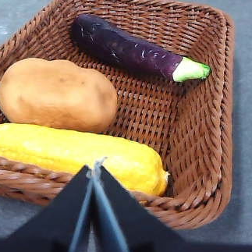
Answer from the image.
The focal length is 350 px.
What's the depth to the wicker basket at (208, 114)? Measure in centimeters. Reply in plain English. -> 25.2 cm, roughly.
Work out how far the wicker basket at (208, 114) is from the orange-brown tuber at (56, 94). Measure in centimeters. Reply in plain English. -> roughly 10.7 cm
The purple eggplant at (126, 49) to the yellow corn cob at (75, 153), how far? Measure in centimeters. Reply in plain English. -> Looks like 15.1 cm.
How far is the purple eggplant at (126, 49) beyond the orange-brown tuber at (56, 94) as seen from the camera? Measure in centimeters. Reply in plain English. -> The purple eggplant at (126, 49) is 9.5 cm farther back.
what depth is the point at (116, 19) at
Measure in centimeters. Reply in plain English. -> 40.3 cm from the camera.
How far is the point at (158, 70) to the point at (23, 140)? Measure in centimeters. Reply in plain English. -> Straight line: 14.6 cm.
